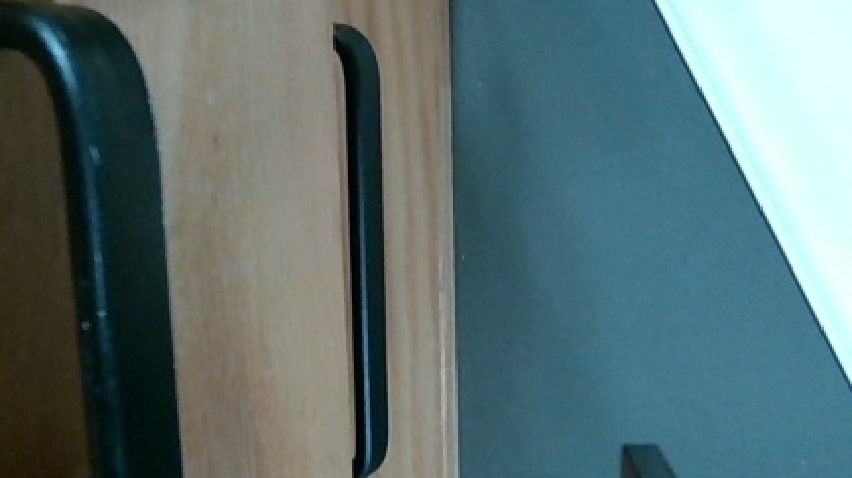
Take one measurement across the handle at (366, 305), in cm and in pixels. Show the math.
Real size ≈ 16.0 cm
Edge pixels: (355, 28), (374, 471)
Size in pixels = √((374 − 355)² + (471 − 28)²) = 443 px
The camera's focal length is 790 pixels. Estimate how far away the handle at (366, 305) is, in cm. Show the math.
Distance from the camera = focal length × real size ÷ size in pixels = 790 × 16.0 ÷ 443 = 28.5 cm
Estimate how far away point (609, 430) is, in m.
0.379
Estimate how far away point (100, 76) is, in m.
0.115
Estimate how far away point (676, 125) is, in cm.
34.1
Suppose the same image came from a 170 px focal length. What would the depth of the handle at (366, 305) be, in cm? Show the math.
Distance from the camera = focal length × real size ÷ size in pixels = 170 × 16.0 ÷ 443 = 6.1 cm
